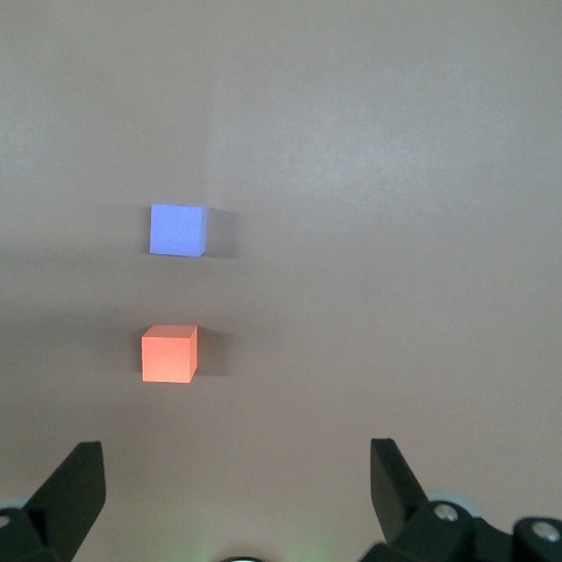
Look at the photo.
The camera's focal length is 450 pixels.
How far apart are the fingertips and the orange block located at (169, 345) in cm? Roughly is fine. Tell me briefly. It's 43cm.
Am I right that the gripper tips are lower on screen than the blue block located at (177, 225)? Yes.
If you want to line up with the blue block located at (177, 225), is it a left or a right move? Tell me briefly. Left, judging by the image.
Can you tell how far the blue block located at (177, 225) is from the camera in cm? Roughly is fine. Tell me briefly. I'd say 55cm.
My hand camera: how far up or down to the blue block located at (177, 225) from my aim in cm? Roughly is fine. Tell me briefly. Target offset 8cm up.
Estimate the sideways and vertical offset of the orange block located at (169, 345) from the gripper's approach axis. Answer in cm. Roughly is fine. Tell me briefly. Shift 11cm left and 7cm down.
